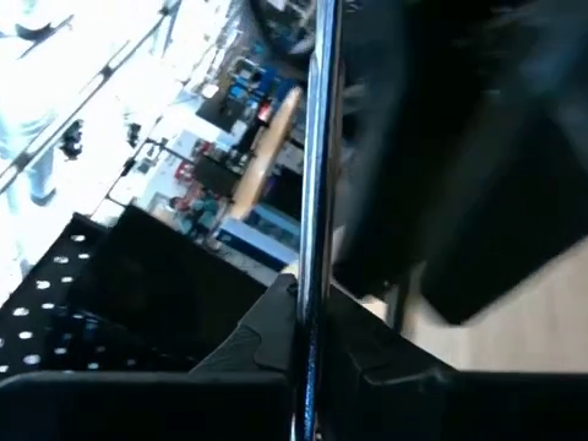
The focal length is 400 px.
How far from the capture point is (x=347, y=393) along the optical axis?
67mm

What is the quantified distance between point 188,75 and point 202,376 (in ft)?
16.365

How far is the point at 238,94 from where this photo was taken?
14.497 feet

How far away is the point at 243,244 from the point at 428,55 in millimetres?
2662

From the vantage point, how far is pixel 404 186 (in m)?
0.086

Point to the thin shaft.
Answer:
(317, 136)

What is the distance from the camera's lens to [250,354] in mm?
62

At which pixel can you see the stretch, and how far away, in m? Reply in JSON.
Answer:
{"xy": [310, 289], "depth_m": 0.083}

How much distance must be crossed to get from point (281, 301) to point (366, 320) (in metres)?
0.019

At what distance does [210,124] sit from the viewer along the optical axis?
4.116 meters

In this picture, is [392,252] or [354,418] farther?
[392,252]

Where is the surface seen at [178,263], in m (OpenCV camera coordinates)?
(-0.078, 0.029, 0.262)

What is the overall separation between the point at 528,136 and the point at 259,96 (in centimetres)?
465.3

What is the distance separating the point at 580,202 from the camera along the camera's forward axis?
0.065 m

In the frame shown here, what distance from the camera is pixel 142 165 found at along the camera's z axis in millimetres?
4163

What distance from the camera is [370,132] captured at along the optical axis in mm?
90

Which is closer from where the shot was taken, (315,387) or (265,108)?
(315,387)

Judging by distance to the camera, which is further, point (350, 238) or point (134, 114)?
point (134, 114)

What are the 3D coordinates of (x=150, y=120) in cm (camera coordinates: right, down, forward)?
(-162.5, -112.5, 436.8)
